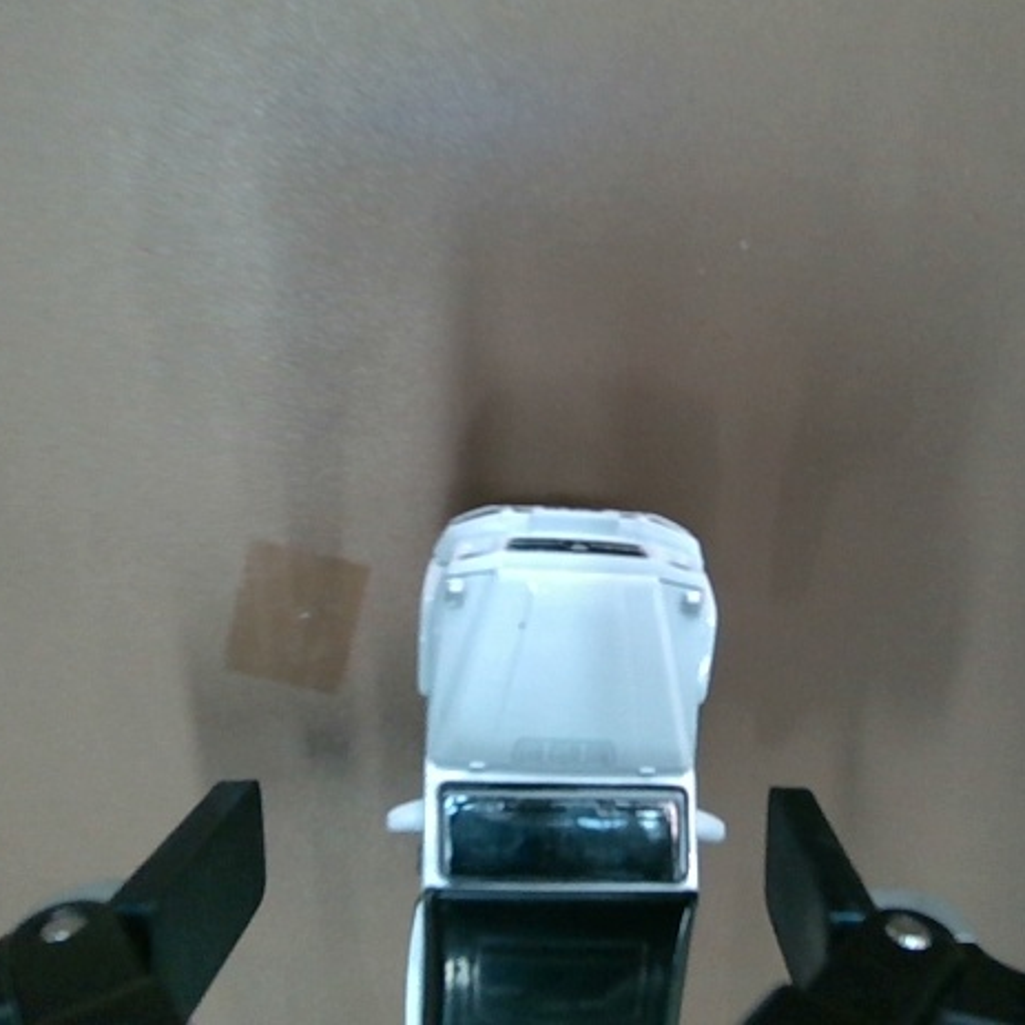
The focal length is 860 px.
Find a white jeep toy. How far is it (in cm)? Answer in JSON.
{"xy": [565, 616], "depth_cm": 13.4}
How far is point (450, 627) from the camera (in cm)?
13.6
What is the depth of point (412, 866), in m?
0.19
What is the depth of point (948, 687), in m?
0.18
